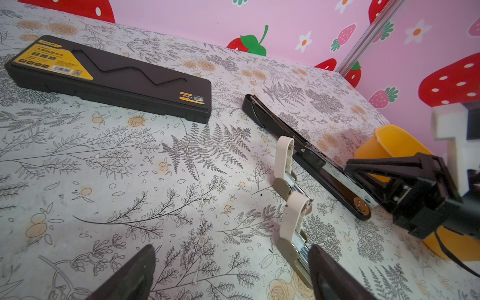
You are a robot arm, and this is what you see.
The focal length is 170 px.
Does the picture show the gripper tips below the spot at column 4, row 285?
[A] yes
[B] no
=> B
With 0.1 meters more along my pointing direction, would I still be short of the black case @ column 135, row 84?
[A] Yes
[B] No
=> A
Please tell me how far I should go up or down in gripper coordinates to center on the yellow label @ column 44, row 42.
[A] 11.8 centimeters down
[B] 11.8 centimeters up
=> B
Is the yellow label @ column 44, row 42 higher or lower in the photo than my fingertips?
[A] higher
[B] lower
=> A
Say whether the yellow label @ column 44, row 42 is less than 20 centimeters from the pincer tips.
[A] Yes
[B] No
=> B
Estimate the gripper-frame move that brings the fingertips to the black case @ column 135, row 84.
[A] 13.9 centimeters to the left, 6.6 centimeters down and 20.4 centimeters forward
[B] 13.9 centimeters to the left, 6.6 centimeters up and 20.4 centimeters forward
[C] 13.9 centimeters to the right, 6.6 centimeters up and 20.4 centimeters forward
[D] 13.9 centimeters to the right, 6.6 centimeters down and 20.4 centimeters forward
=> B
